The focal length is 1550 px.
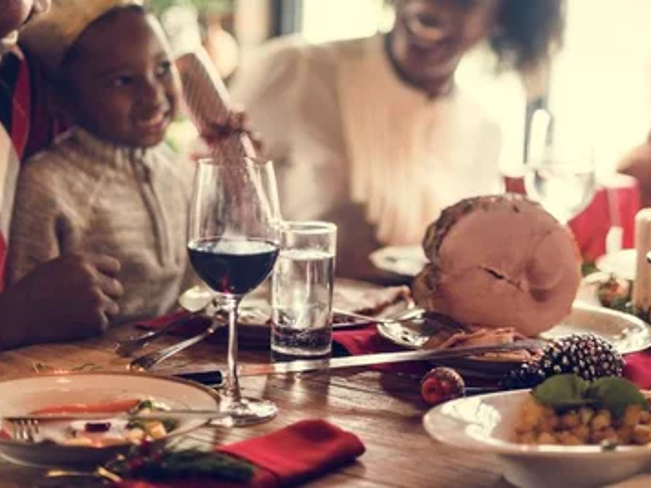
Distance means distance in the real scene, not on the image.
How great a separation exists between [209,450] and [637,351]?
63 centimetres

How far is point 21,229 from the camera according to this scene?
236cm

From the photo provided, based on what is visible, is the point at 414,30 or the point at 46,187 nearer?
the point at 46,187

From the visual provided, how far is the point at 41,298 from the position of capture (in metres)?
1.95

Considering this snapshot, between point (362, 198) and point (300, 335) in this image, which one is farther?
point (362, 198)

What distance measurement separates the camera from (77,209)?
2.38 metres

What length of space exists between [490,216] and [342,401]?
0.33 meters

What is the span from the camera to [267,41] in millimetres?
5768

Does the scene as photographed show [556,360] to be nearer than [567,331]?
Yes

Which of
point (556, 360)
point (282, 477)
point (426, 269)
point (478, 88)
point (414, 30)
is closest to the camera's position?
point (282, 477)

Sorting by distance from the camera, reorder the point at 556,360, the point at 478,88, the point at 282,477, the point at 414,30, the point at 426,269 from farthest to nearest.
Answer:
the point at 478,88 → the point at 414,30 → the point at 426,269 → the point at 556,360 → the point at 282,477

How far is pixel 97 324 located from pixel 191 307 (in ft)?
0.37

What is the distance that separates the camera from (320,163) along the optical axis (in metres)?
3.71

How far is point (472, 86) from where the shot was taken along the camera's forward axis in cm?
544

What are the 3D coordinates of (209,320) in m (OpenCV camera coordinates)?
(-0.14, 0.09, 1.84)

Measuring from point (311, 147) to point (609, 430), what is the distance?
249 cm

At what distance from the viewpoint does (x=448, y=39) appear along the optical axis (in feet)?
11.8

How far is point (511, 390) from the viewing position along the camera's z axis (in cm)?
149

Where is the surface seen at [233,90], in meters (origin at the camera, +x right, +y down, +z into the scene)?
(-0.22, -0.37, 3.77)

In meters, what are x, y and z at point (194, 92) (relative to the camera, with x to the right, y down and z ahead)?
(-0.22, -0.25, 2.57)

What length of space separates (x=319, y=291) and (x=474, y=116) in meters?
2.16

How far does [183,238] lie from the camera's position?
8.43 feet

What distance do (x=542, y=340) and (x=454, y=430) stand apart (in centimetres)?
46
